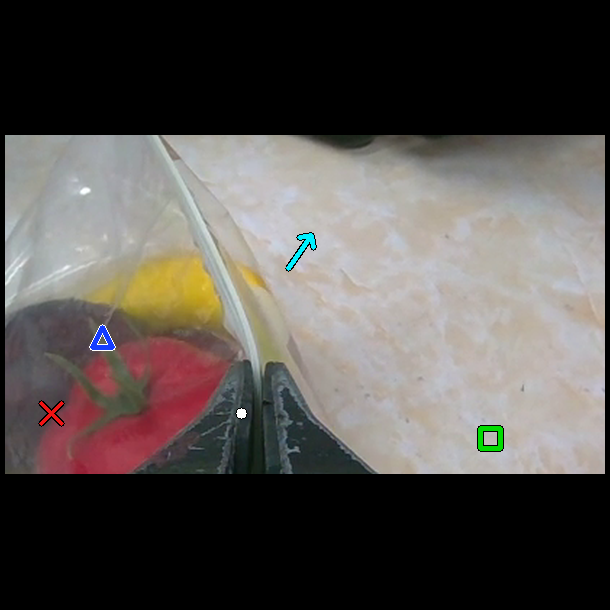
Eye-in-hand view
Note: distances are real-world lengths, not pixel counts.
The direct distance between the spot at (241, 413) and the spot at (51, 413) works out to 15 centimeters.
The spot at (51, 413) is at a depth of 23 centimeters.
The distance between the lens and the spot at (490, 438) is 39 centimeters.
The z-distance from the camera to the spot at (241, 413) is 11 centimeters.
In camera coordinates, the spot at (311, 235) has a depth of 46 centimeters.
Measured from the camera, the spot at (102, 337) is 24 centimeters away.
